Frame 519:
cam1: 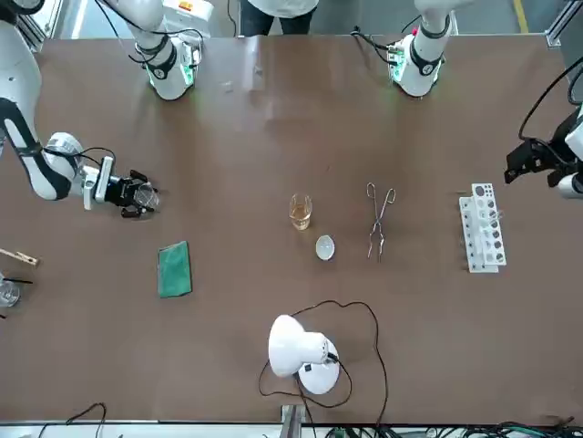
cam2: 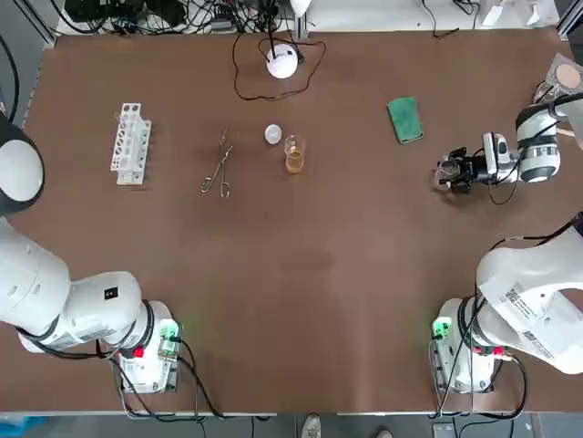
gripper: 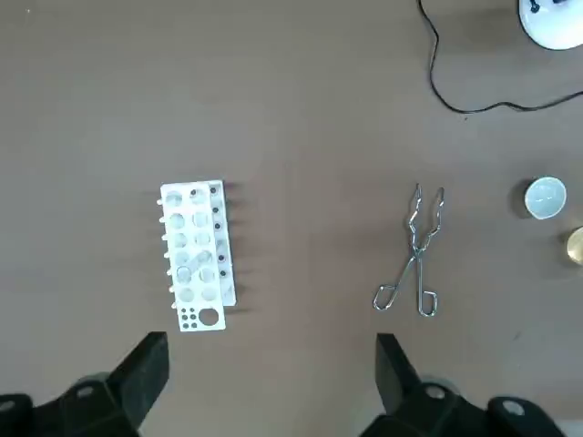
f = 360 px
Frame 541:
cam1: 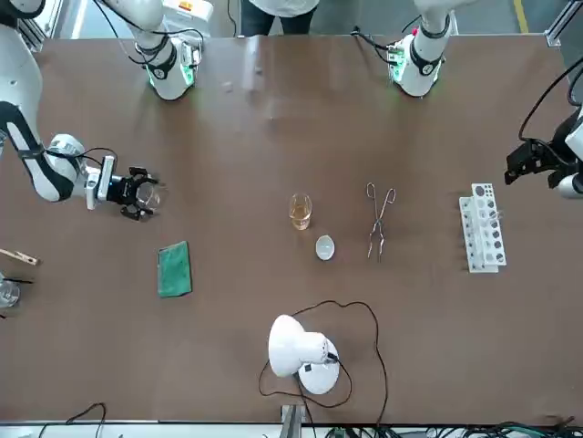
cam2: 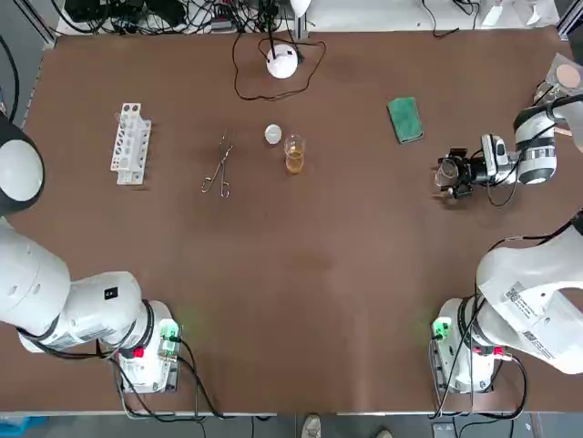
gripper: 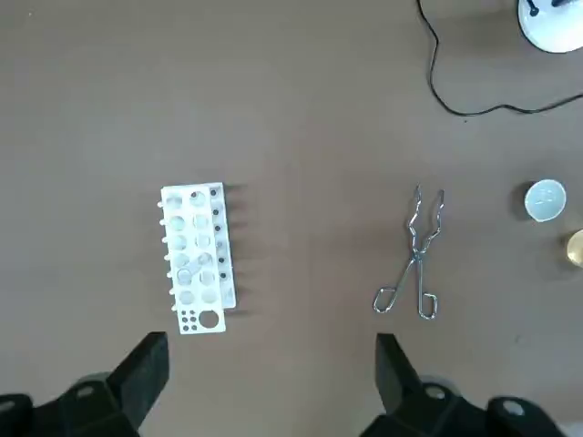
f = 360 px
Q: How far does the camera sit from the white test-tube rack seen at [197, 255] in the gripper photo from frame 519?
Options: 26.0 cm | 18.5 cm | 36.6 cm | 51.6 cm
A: 51.6 cm
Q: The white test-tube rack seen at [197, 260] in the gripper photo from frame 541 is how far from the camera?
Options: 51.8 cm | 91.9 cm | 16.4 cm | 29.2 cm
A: 51.8 cm
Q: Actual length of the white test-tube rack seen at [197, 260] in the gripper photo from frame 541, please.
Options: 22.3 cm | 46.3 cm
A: 22.3 cm
